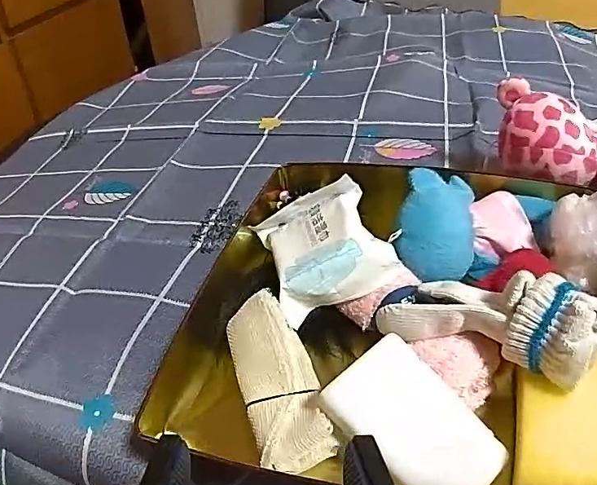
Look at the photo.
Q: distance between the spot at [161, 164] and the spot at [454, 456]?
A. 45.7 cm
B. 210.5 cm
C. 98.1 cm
A

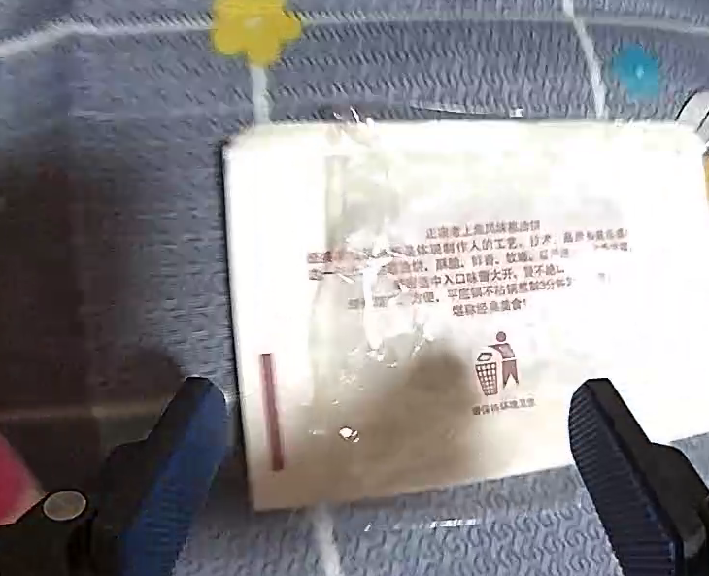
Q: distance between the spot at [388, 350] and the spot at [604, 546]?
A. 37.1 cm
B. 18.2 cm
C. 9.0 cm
C

